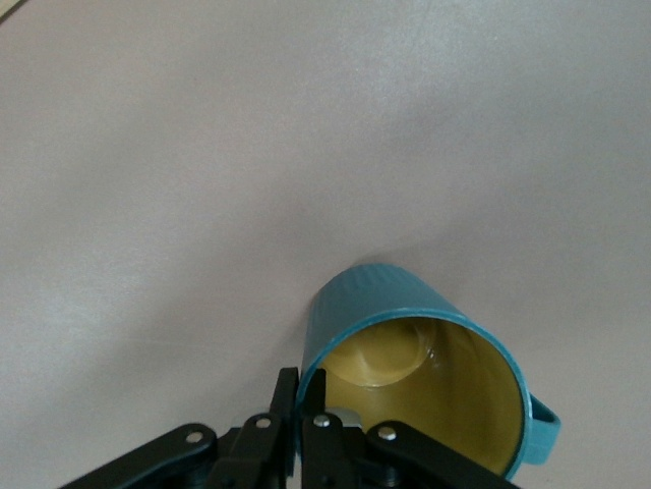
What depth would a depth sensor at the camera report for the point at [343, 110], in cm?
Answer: 21.9 cm.
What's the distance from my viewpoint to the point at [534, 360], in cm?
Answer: 23.8 cm.
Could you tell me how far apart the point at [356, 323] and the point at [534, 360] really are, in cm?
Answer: 16.4 cm.
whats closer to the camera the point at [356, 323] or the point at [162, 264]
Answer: The point at [356, 323].
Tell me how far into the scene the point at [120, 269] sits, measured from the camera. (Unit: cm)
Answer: 23.3 cm.
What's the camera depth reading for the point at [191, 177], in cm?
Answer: 22.5 cm.
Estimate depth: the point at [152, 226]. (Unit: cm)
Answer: 22.9 cm.
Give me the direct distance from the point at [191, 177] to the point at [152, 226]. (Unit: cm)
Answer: 3.7 cm.
